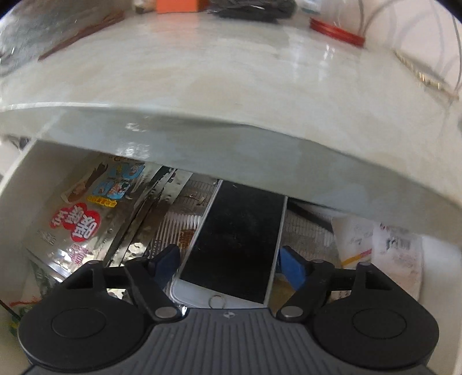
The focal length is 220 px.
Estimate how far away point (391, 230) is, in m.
0.141
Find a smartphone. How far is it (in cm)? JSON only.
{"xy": [227, 268], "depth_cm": 12.2}
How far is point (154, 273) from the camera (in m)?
0.090
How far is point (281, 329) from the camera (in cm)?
5.0
